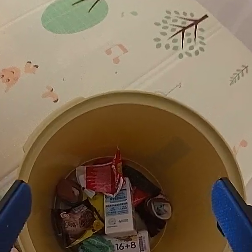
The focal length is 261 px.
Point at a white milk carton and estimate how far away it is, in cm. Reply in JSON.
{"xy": [118, 212], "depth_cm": 45.9}
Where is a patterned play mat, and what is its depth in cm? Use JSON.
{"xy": [45, 1], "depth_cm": 72.6}
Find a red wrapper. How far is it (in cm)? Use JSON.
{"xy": [104, 176], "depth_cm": 49.1}
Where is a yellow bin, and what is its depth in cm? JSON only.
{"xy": [53, 136], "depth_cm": 30.7}
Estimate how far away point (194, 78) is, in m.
0.703
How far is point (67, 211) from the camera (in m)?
0.466
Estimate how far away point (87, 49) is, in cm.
67.7
